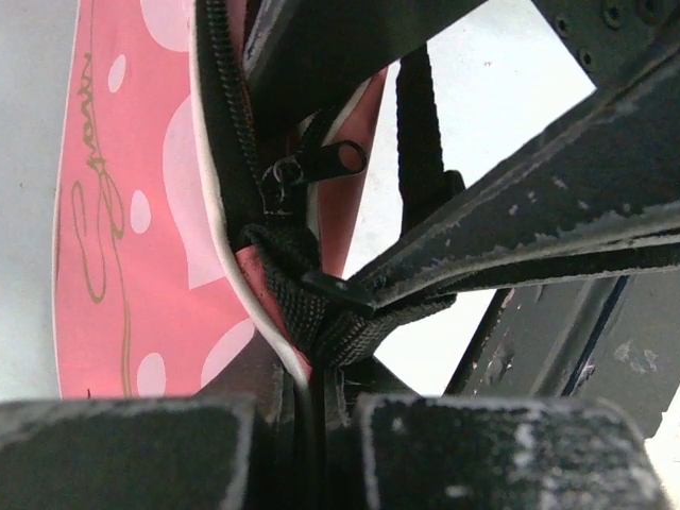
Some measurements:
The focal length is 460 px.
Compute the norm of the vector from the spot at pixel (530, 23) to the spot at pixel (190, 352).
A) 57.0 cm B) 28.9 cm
B
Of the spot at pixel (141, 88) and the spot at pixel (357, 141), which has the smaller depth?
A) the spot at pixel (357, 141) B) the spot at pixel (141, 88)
A
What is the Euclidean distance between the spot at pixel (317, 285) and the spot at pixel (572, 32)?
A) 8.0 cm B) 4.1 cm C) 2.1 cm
A
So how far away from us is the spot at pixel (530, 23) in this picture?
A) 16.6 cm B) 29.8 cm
B
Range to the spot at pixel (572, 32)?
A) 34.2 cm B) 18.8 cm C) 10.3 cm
C
